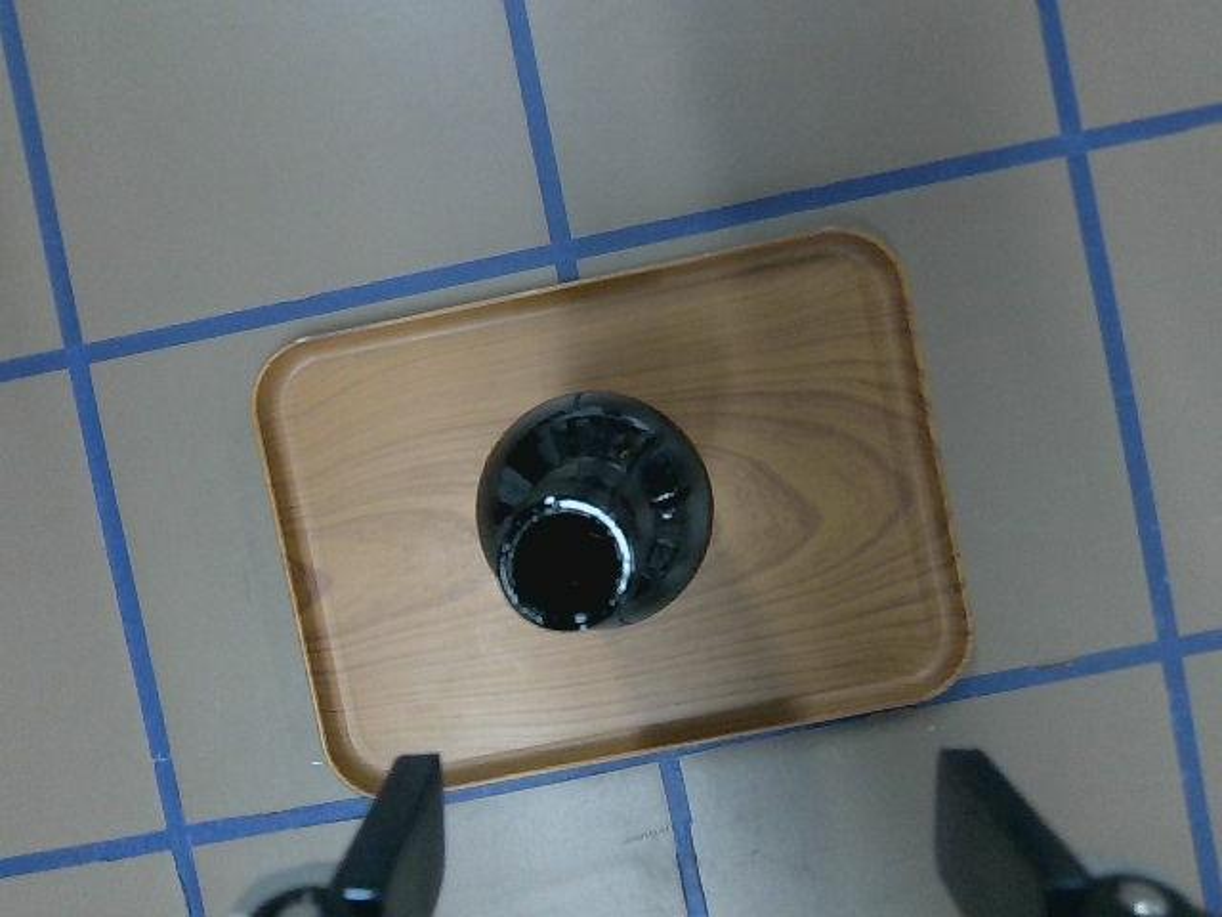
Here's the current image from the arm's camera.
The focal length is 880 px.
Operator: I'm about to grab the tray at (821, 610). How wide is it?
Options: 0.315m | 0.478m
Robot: 0.315m
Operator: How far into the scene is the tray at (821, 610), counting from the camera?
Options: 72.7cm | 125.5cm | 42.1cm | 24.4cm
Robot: 42.1cm
